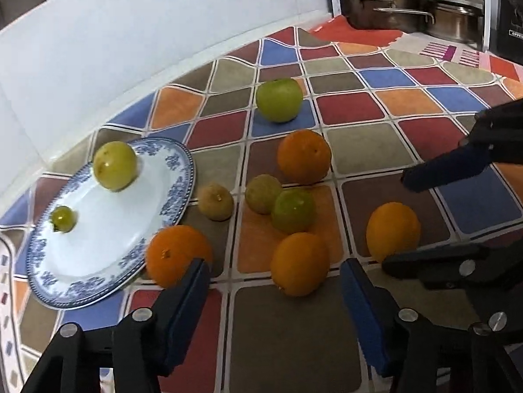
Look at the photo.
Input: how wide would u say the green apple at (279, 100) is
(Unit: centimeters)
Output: 4.9 centimetres
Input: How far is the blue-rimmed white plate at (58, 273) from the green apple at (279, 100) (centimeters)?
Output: 27.0 centimetres
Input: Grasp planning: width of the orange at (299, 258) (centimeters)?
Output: 3.2 centimetres
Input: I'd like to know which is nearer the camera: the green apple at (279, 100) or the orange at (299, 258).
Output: the orange
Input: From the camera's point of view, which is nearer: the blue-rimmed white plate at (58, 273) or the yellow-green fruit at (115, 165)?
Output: the blue-rimmed white plate
